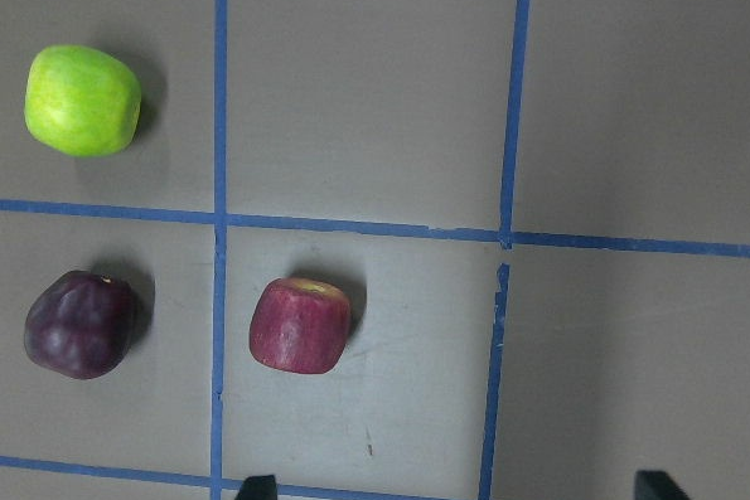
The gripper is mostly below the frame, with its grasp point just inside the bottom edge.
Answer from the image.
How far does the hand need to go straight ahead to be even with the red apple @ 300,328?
Approx. 0.27 m
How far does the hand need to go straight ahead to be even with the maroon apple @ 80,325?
Approx. 0.29 m
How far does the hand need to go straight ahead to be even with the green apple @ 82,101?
Approx. 0.28 m
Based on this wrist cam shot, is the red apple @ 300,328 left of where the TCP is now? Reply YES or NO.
YES
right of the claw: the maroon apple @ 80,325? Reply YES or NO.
NO
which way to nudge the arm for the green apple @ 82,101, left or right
Left
